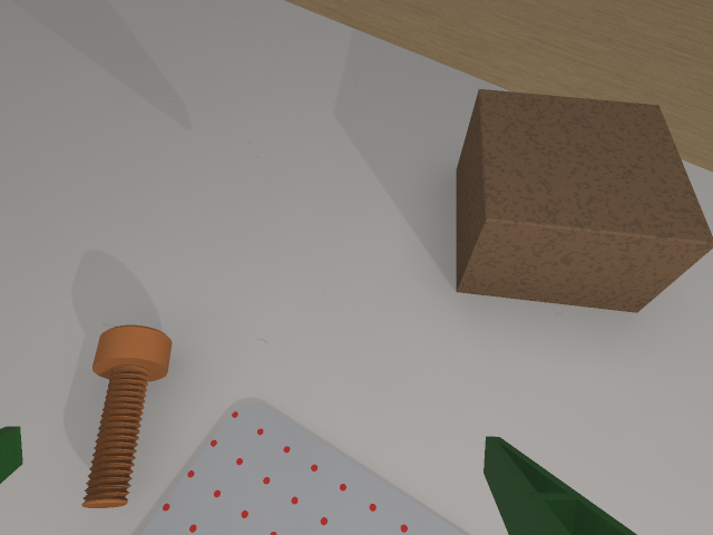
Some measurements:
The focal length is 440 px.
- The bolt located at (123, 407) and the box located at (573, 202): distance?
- Roughly 21.1 cm in a straight line.
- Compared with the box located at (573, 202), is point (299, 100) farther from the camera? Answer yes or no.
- yes
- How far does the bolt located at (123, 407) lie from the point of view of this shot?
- Depth: 18.2 cm.
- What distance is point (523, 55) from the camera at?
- 160.3 cm from the camera.
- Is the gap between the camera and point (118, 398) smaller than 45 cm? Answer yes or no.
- yes
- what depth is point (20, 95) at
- It's 32.8 cm away.
